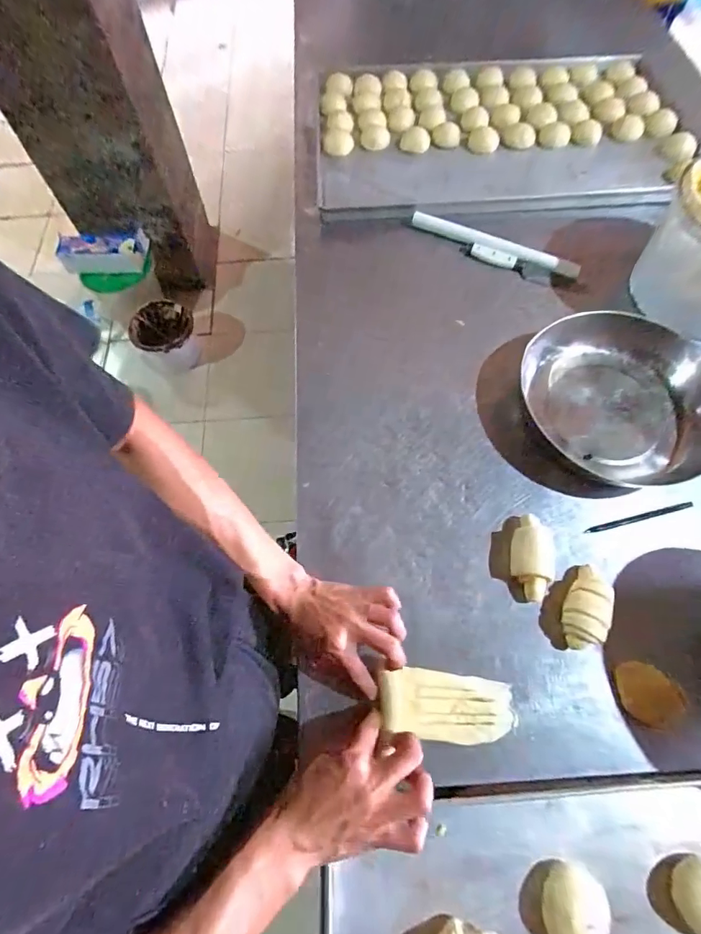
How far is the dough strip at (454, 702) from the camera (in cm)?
46.0
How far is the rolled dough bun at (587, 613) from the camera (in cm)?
48.6
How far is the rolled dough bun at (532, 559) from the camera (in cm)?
51.2
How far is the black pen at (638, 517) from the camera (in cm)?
55.1
